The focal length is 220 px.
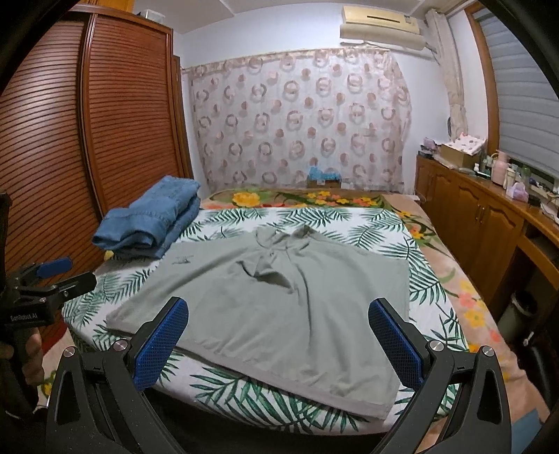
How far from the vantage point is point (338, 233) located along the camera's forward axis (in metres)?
0.39

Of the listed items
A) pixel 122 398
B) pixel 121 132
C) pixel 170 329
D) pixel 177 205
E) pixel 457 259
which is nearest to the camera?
pixel 122 398

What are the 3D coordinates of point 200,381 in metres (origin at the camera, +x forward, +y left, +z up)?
(0.166, 0.072, -0.132)

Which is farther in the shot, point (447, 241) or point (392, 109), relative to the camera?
point (392, 109)

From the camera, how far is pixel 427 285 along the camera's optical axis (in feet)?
0.80

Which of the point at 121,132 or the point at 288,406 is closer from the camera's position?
the point at 288,406

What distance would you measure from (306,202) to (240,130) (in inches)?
48.25

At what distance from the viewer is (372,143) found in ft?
5.77

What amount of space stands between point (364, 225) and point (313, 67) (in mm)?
1943

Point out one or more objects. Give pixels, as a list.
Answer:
- wooden cabinet [488, 217]
- slatted wooden wardrobe [52, 140]

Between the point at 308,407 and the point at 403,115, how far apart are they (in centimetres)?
223.2

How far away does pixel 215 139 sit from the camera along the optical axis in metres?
2.06

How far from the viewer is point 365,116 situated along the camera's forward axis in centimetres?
166.1

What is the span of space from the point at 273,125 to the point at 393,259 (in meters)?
1.97

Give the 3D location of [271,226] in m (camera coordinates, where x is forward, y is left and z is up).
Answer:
(0.430, 0.010, 0.027)

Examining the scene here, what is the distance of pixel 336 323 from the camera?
0.21 metres

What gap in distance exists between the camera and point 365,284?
0.865 ft

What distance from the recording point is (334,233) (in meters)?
0.40
